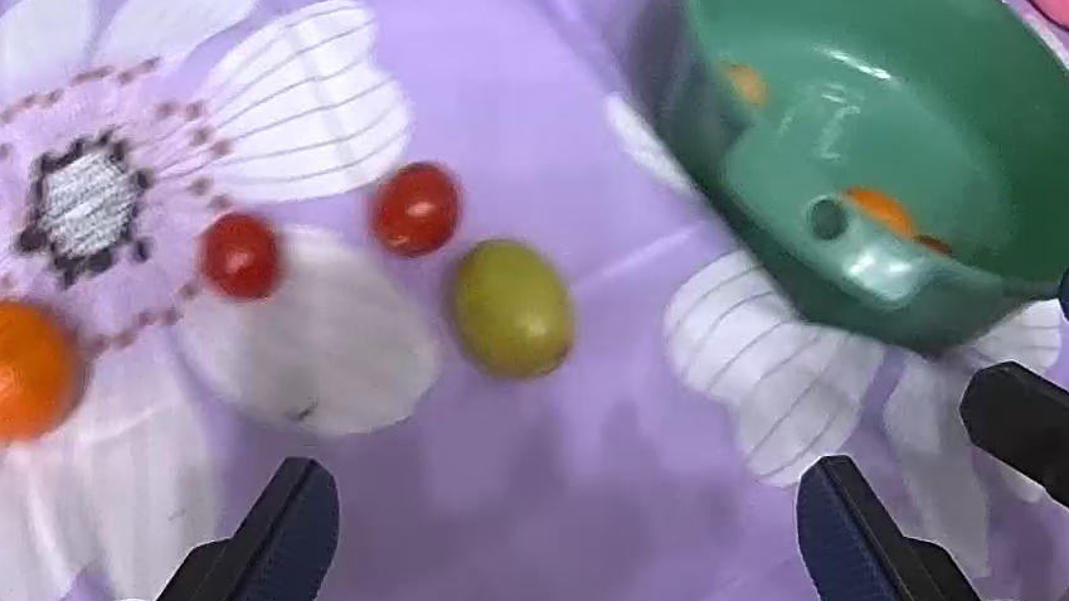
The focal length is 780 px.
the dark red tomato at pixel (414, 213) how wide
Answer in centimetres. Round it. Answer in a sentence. The dark red tomato at pixel (414, 213) has a width of 3 centimetres.
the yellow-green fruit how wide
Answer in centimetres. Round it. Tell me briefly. The yellow-green fruit has a width of 4 centimetres.
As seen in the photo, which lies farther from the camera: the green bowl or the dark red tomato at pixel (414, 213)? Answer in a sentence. Comparing the green bowl with the dark red tomato at pixel (414, 213), the object at greater depth is the green bowl.
